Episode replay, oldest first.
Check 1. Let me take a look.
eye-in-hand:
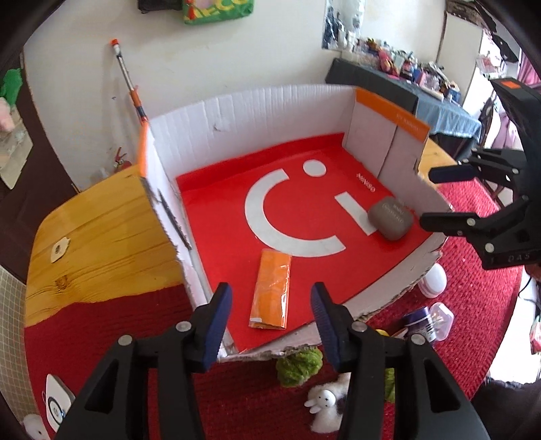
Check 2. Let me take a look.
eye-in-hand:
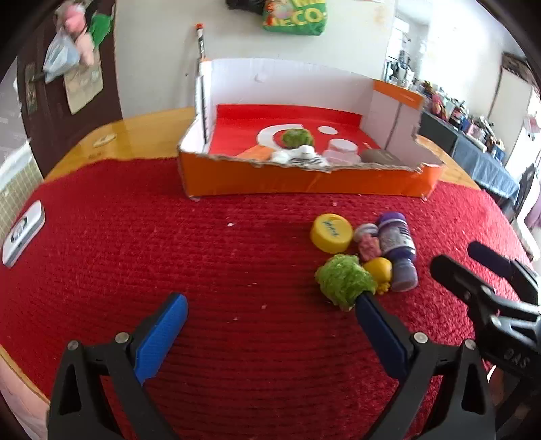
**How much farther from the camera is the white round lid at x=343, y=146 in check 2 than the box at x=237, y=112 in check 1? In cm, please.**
3.5 cm

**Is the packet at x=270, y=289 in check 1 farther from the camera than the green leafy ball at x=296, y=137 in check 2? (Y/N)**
N

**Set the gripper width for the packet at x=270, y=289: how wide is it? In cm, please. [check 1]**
2.7 cm

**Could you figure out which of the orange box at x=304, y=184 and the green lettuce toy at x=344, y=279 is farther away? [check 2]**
the orange box

